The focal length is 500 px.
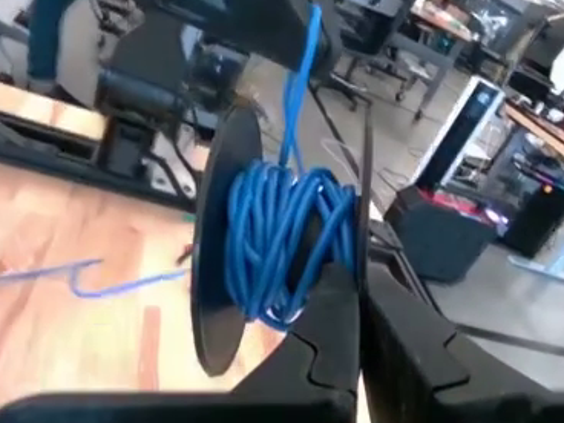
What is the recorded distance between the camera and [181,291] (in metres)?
0.471

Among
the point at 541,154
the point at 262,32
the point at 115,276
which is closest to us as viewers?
the point at 262,32

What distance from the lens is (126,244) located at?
19.49 inches

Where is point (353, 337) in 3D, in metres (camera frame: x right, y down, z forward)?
(0.010, 0.018, 0.072)

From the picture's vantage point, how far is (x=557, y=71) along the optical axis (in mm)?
3337

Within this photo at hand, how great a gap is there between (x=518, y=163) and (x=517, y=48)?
0.850 metres

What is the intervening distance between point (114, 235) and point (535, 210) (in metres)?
3.150

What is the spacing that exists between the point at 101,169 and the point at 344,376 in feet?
1.766

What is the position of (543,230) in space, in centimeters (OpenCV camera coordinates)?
(169.8, 12.3, 310.0)

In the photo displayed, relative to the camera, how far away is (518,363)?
211.5 cm

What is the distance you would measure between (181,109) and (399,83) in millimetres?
4951

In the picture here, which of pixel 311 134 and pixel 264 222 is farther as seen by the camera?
pixel 311 134

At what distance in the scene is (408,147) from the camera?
420.3 centimetres

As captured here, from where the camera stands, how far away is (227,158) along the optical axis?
0.380ft

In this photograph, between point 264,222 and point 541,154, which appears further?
point 541,154

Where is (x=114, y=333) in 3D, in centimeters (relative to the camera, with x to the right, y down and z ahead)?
(-13.3, 9.7, 40.0)

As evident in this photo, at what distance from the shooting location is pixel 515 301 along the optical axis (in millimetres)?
2615

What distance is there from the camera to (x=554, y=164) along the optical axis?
3190 mm

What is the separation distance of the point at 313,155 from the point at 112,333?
285.7 centimetres

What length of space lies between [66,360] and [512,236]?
129.65 inches

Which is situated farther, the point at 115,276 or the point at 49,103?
the point at 49,103

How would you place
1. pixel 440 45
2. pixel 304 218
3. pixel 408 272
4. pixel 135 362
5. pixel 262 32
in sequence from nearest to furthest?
pixel 304 218 → pixel 262 32 → pixel 135 362 → pixel 408 272 → pixel 440 45

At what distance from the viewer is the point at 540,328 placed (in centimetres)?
246.6
